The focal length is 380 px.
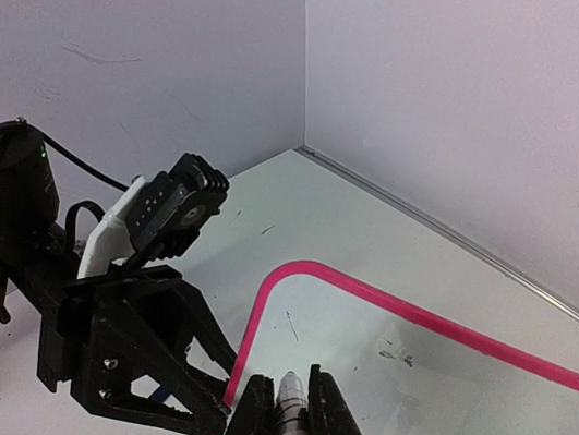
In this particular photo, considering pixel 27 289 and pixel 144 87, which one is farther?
pixel 144 87

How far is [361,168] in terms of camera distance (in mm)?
709

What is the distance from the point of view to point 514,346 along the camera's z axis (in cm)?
40.5

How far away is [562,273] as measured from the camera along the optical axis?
454 millimetres

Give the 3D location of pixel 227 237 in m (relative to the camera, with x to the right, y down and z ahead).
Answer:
(-0.095, 0.030, 0.568)

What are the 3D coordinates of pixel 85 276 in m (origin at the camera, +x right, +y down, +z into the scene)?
(-0.113, 0.034, 0.187)

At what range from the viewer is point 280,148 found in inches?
30.36

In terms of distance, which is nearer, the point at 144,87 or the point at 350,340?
the point at 350,340

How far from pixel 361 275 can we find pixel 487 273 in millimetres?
195

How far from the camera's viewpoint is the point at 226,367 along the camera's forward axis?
19.4cm

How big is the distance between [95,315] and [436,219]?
1.852 feet

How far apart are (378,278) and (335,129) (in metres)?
0.333

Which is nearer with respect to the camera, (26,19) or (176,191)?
(176,191)

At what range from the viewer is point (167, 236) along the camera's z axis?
189 millimetres

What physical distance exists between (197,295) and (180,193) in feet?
0.265

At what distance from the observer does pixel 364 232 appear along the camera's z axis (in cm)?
57.5

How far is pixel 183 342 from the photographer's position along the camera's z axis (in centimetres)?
21.0

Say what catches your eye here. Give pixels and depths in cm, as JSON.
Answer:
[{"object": "marker", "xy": [292, 397], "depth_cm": 8.0}]
